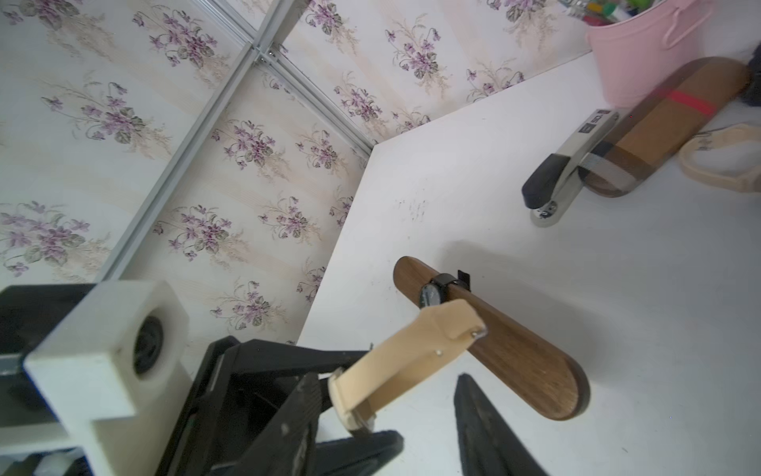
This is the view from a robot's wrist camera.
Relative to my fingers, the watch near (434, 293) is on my right.
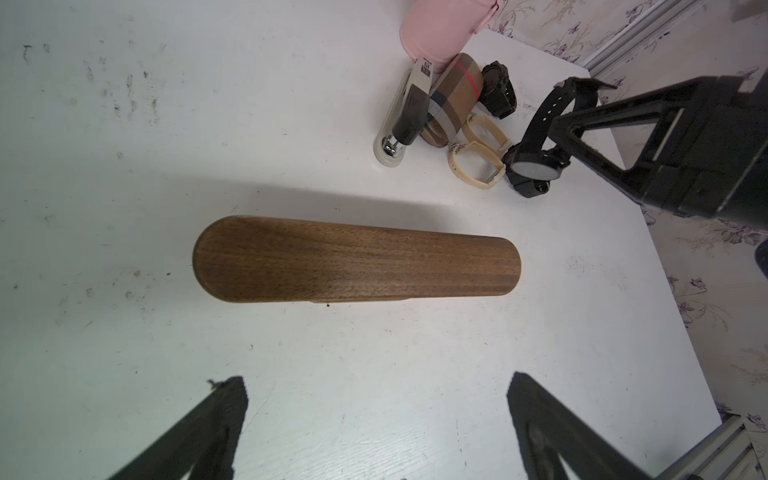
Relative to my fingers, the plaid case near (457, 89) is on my right.
